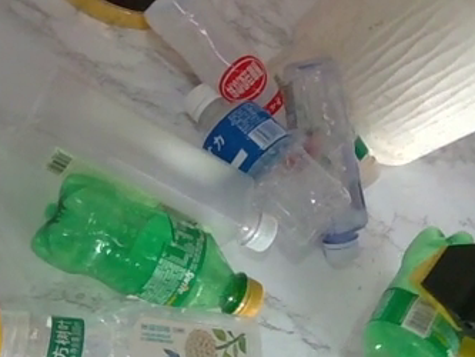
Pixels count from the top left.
Imagine wiping the image blank with a sideways stroke beginning at the right border. Does the green bottle at (106, 232) vanish ahead of the centre point?
no

Where should a text box go to avoid covering the green label at (67, 332), left or right?
right

Which of the green bottle at (106, 232) or the green label at (67, 332) would a wiper moving upward from the image's bottom border reach sooner?
the green label

Swinging the camera to the left, is the green label at (67, 332) lost from view later or earlier than the middle of the current shot?
later

